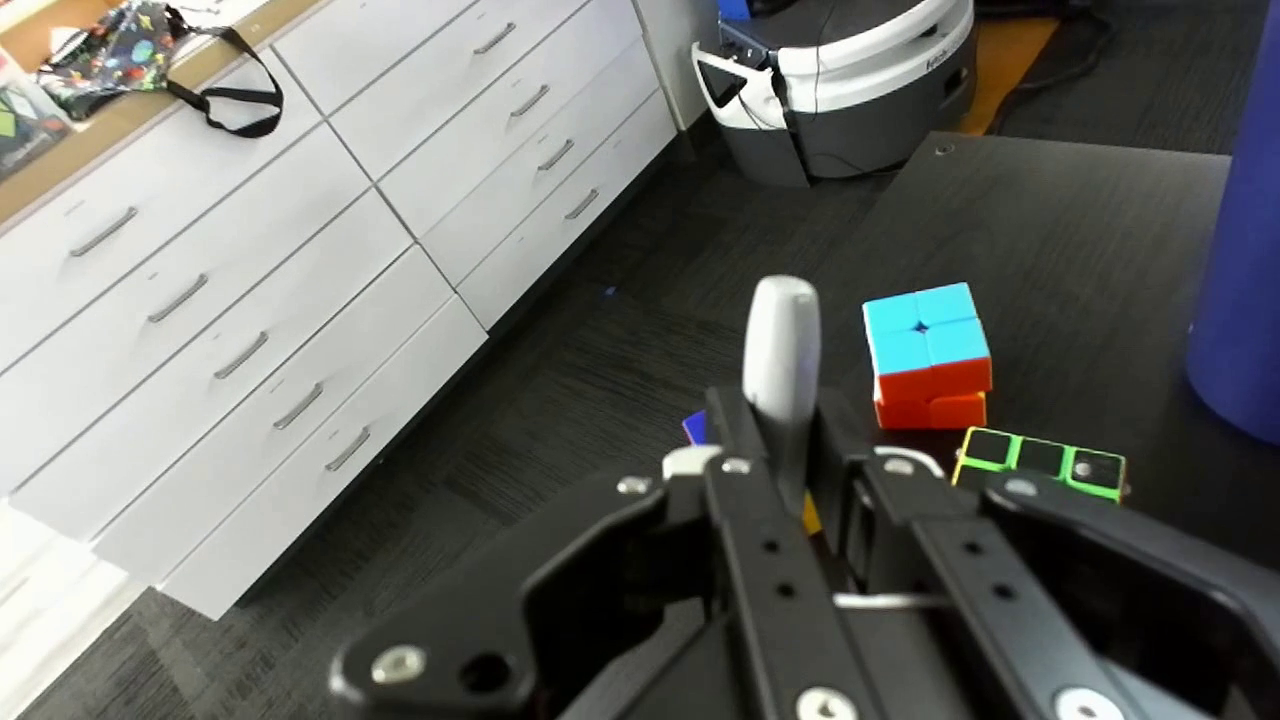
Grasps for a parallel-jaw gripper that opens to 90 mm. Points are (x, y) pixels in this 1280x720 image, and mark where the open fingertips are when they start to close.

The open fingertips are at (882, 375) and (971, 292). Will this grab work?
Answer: No

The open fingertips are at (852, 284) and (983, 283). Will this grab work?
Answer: No

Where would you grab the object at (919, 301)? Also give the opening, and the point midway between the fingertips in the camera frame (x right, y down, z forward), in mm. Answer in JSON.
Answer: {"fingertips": [[857, 379], [1005, 355]], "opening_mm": 74, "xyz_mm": [150, 3, 389]}

